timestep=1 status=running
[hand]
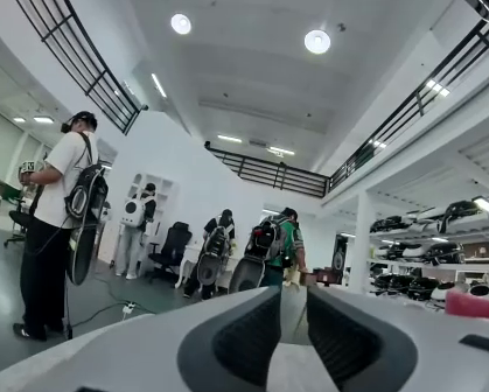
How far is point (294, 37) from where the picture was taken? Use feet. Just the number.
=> 11.3
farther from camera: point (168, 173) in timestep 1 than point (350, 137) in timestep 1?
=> No.
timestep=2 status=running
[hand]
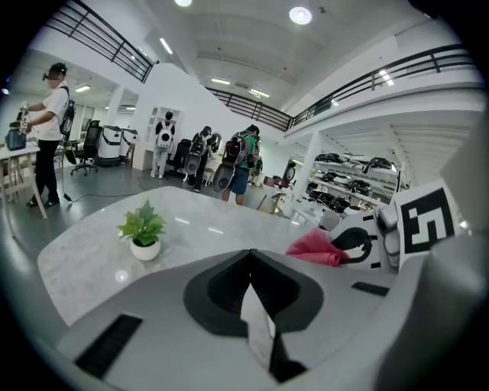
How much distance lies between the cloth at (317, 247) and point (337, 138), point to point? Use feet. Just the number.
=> 13.1
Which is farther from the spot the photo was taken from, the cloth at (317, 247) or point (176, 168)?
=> point (176, 168)
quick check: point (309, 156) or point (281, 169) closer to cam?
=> point (309, 156)
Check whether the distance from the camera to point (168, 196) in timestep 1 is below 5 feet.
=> No.
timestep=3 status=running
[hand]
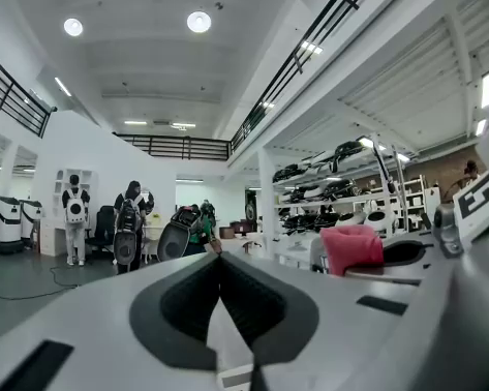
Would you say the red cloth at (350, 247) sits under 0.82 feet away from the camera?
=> Yes.
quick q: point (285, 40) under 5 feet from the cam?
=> No.
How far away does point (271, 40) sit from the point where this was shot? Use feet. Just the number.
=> 8.7
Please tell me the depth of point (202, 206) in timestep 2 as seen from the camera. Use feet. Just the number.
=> 1.6
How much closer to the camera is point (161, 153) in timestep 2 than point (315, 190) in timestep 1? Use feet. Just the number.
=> 9.3
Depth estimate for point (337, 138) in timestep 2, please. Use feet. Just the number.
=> 8.8
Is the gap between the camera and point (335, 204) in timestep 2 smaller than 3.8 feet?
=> No.
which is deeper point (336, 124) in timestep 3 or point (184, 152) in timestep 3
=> point (184, 152) in timestep 3
